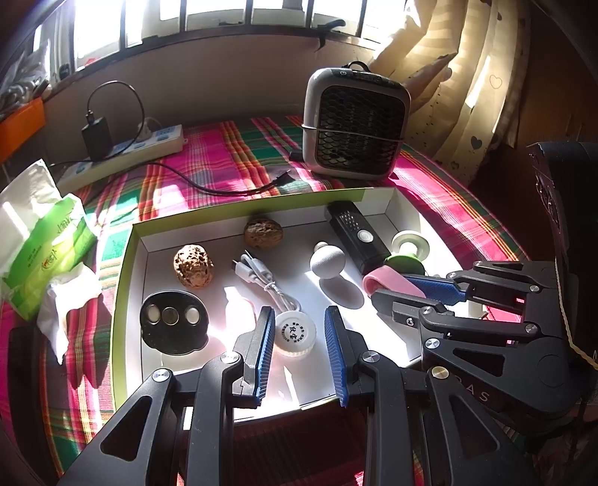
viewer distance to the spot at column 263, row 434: 10 centimeters
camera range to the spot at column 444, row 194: 28 centimeters
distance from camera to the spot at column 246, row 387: 7 centimeters
